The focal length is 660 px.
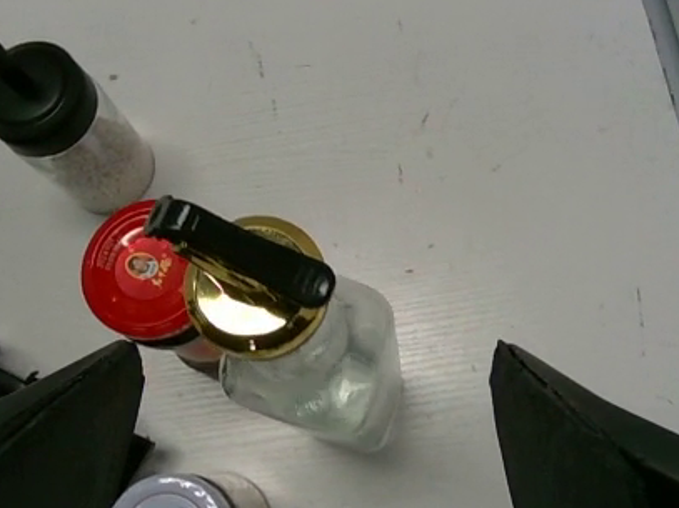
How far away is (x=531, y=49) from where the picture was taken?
1.521ft

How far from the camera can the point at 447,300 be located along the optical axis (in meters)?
0.411

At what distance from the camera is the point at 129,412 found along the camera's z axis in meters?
0.141

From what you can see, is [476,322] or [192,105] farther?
[192,105]

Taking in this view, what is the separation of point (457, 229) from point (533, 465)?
318mm

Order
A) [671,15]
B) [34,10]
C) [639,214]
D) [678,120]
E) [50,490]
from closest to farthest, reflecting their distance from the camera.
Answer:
[50,490]
[639,214]
[678,120]
[671,15]
[34,10]

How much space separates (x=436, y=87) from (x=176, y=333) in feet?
0.884

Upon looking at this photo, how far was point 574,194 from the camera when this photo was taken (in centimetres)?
42.6

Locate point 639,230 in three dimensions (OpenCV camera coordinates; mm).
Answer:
(191, -15, 414)

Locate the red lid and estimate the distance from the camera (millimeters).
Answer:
(139,275), 294 millimeters

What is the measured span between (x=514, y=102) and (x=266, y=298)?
0.352 m

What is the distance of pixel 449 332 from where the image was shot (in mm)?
405

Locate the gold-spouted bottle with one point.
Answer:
[317,367]

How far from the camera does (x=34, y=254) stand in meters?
0.453

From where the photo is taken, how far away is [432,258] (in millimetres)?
421

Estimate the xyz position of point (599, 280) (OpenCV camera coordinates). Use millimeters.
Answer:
(163, 17, 406)

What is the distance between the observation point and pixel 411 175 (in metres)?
0.442

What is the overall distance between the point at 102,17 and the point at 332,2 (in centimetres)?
17.9

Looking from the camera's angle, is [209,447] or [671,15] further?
[671,15]
